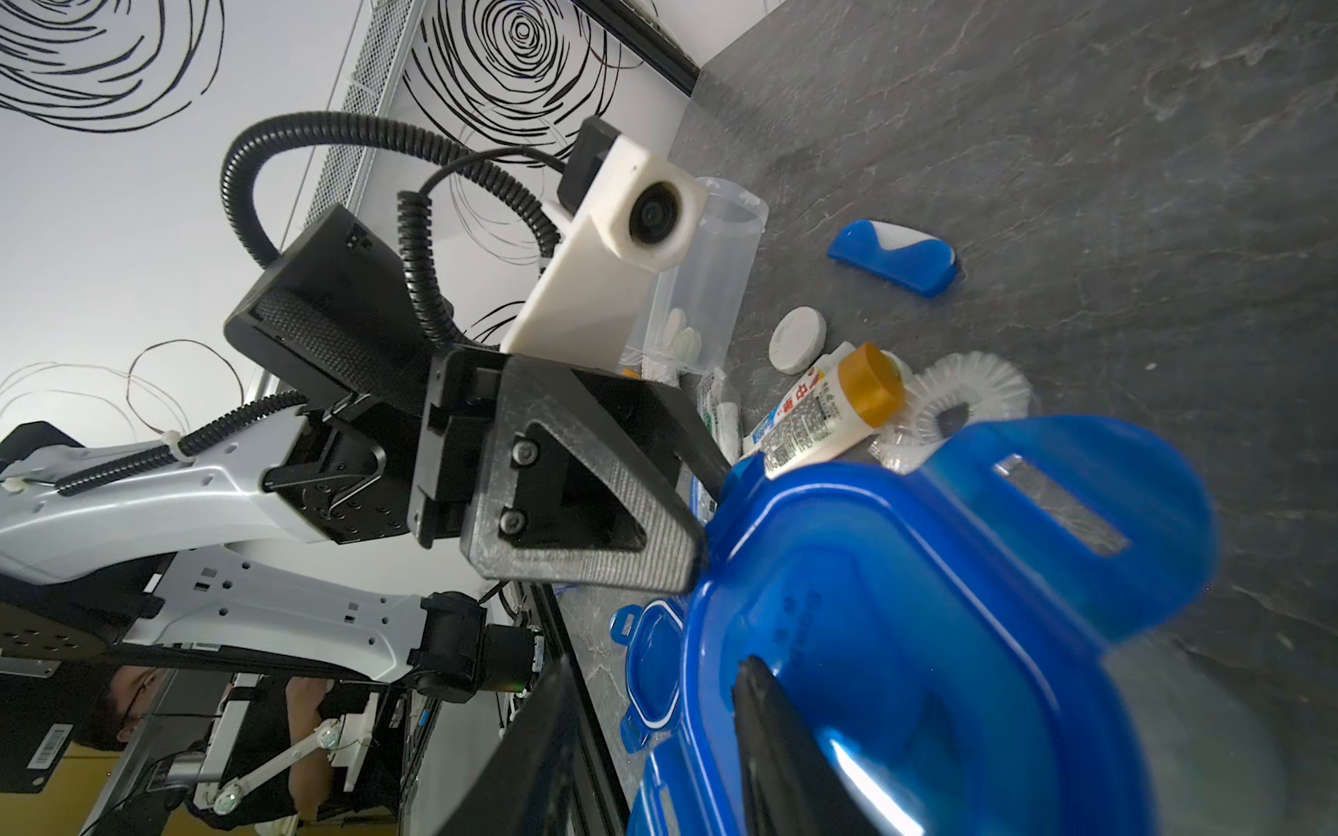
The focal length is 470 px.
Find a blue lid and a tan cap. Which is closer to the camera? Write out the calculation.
Blue lid: at (931, 607), depth ≈ 7.4 cm
Tan cap: at (866, 373), depth ≈ 23.9 cm
Comparison: 7.4 < 23.9
Answer: blue lid
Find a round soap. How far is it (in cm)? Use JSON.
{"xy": [801, 332], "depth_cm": 32.8}
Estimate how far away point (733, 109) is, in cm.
56.3
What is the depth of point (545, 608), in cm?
57.7
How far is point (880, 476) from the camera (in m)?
0.085
